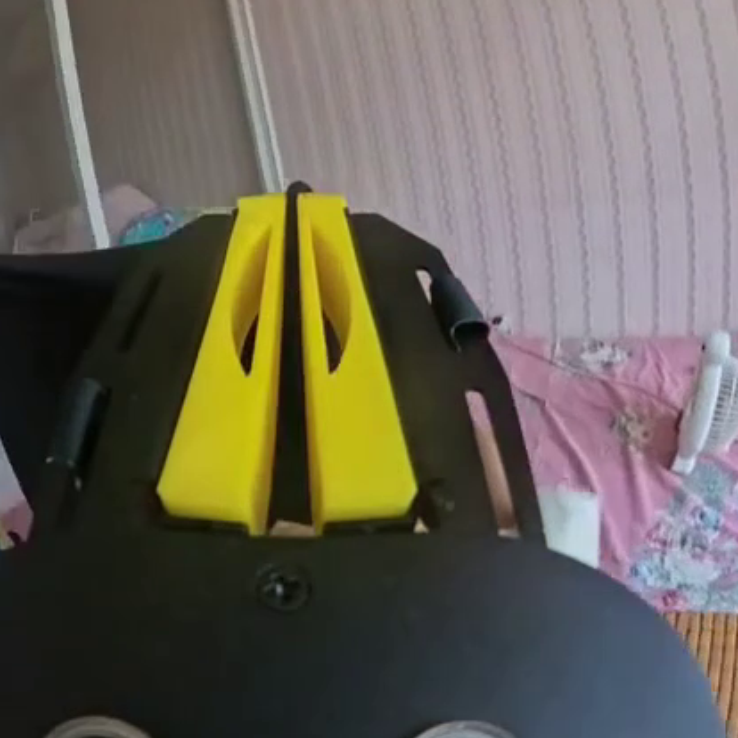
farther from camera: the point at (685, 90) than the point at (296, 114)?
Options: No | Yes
No
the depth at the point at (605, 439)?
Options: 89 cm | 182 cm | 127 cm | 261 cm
127 cm
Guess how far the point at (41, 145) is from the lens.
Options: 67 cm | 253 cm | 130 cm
130 cm
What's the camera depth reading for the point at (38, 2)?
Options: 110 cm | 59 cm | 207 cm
110 cm
